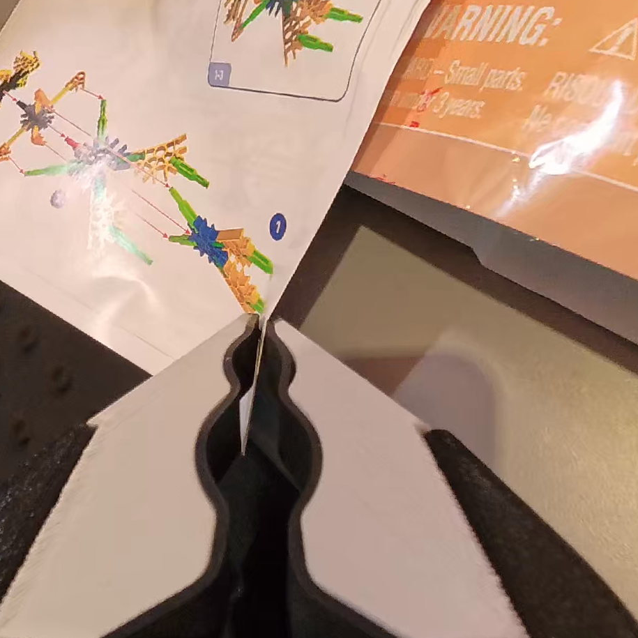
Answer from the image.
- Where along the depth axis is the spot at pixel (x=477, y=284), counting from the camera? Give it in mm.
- Approximately 152 mm.
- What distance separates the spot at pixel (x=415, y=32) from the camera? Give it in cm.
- Its depth is about 13.5 cm.
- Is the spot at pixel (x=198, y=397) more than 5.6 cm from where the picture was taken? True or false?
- True
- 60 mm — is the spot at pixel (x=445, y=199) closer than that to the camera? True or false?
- False
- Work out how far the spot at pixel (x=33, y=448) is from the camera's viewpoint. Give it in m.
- 0.169 m, roughly.
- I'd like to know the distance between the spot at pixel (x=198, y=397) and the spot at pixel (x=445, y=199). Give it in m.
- That's roughly 0.060 m.
